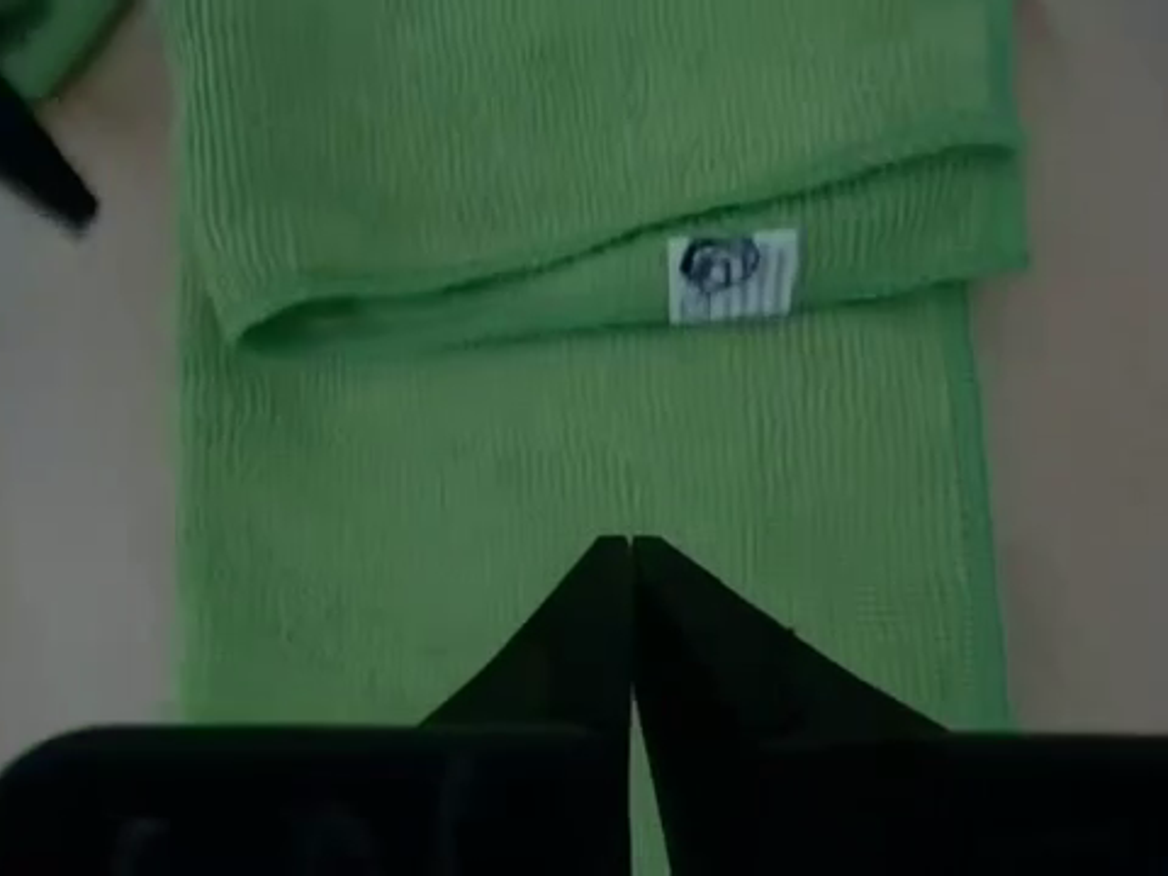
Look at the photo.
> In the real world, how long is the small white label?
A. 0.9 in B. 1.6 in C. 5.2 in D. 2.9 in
A.
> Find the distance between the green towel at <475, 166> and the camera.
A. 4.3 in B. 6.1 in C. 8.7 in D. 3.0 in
B.
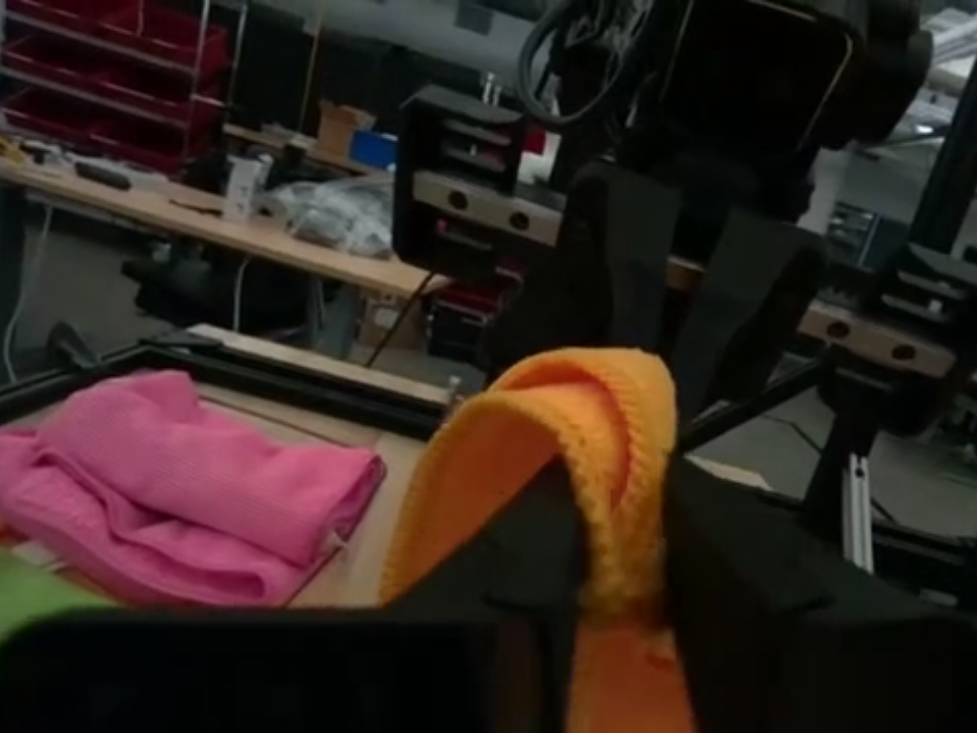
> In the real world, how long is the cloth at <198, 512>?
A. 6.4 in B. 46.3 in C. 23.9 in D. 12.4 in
A.
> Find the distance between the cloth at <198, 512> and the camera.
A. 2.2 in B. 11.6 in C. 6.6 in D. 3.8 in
B.
